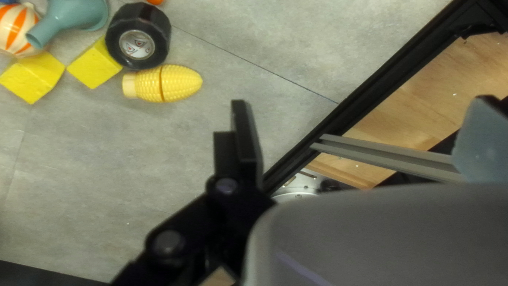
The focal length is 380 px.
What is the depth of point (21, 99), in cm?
42.3
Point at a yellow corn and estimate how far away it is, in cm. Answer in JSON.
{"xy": [164, 84], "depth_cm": 36.2}
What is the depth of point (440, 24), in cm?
33.1
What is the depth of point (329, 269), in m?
0.07
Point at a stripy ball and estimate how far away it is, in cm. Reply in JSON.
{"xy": [10, 26], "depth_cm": 30.9}
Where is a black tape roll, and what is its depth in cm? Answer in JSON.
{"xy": [137, 36], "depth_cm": 32.9}
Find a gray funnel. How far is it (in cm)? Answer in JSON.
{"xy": [80, 5], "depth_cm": 32.2}
